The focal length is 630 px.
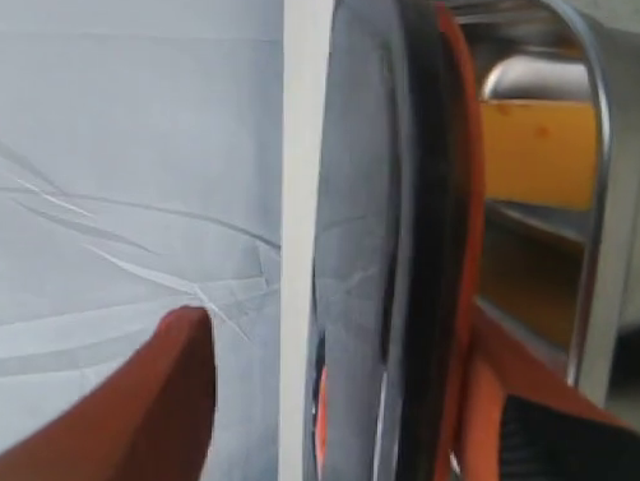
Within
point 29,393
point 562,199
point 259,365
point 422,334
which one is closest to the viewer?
point 422,334

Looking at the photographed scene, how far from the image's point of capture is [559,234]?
0.702 feet

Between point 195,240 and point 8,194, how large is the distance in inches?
6.73

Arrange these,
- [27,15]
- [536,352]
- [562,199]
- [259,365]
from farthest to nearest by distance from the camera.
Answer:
1. [259,365]
2. [27,15]
3. [562,199]
4. [536,352]

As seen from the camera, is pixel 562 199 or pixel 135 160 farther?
pixel 135 160

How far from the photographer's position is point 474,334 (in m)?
0.10

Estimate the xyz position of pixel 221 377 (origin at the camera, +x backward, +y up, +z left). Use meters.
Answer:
(-0.658, -0.138, 0.101)

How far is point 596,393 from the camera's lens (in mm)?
130

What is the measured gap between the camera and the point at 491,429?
0.308 ft

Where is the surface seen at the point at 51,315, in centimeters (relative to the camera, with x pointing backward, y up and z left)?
(-59.3, -6.9, 24.8)

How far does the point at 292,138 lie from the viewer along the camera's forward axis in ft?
1.76

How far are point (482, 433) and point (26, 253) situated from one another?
559mm

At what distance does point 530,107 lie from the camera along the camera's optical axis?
195mm

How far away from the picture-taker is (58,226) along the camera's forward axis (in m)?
0.58

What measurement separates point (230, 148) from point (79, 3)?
187 mm

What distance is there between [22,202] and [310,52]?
0.966ft

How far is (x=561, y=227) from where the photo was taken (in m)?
0.21

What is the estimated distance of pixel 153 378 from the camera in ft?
0.30

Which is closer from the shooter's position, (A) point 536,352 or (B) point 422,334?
(B) point 422,334

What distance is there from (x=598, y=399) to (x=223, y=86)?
0.53 m

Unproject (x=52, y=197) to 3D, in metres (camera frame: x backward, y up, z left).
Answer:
(-0.574, 0.040, 0.243)

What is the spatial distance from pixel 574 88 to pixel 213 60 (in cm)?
45.3
